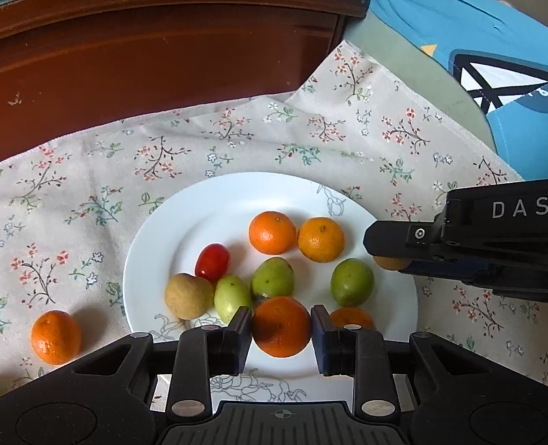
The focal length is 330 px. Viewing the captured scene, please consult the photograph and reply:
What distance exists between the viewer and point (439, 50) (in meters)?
0.270

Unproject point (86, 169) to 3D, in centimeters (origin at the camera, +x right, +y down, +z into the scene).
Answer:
(-17.5, -5.0, 26.4)

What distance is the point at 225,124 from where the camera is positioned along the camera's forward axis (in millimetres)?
353

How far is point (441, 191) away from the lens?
1.026 ft

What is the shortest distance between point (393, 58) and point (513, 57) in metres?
0.147

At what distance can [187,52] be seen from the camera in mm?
294

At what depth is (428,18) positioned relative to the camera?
26.7 centimetres

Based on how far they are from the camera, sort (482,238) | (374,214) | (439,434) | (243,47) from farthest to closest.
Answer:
1. (243,47)
2. (374,214)
3. (482,238)
4. (439,434)

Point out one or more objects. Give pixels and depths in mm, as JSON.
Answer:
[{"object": "blue cushion", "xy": [501, 79], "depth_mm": 226}, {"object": "dark wooden cabinet", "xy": [144, 66], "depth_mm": 281}, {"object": "orange", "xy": [281, 327], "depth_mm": 137}, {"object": "red tomato", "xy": [213, 262], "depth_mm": 204}, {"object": "white plate", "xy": [179, 231], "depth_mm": 232}, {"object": "brown round fruit", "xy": [189, 296], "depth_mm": 178}]

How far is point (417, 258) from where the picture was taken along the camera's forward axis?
141mm

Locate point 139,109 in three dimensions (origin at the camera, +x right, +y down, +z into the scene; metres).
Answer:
(-0.146, -0.123, 0.315)

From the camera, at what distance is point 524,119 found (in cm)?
21.8

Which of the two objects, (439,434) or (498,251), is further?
(498,251)

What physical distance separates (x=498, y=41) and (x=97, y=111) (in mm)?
399

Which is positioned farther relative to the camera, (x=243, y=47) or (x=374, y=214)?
(x=243, y=47)

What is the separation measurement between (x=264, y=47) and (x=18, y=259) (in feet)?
1.069

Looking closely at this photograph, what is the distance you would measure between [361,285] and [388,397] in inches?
5.67

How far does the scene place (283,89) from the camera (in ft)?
1.288
